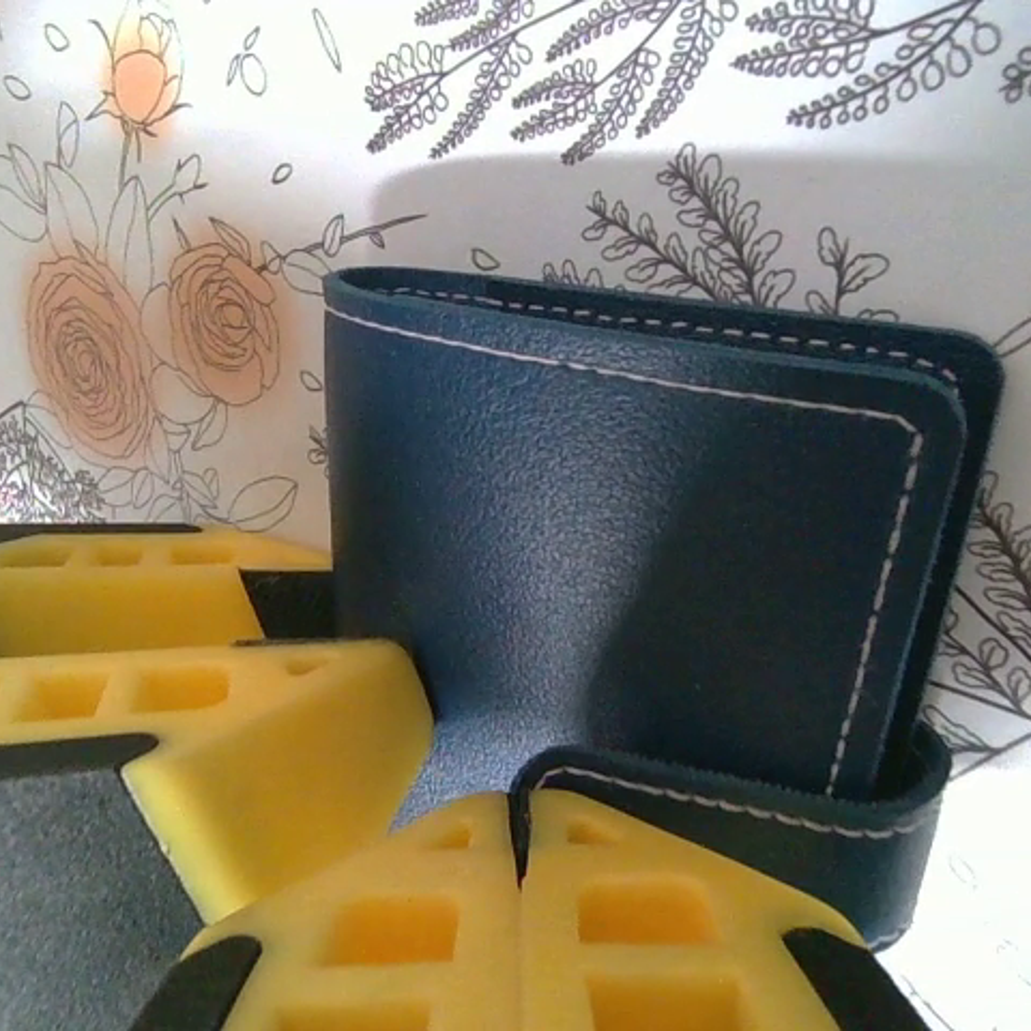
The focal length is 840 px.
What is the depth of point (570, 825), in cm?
8.1
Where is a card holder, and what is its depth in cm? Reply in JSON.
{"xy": [654, 531], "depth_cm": 8.5}
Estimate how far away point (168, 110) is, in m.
0.128
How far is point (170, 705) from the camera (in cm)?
9.4
